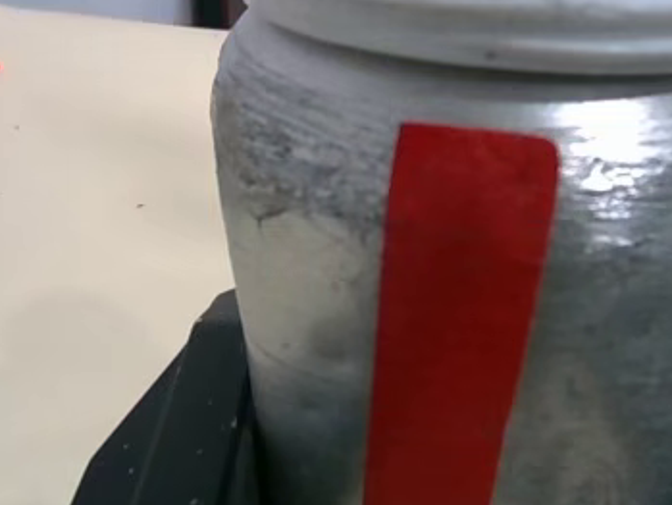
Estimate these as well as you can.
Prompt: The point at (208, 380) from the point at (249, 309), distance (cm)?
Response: 1.1 centimetres

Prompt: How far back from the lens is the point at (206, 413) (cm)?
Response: 6.7 centimetres

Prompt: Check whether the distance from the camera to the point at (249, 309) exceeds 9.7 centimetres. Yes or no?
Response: no

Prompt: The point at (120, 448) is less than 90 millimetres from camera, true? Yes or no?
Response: yes

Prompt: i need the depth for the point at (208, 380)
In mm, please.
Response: 70 millimetres

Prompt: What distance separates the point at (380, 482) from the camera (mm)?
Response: 59 millimetres

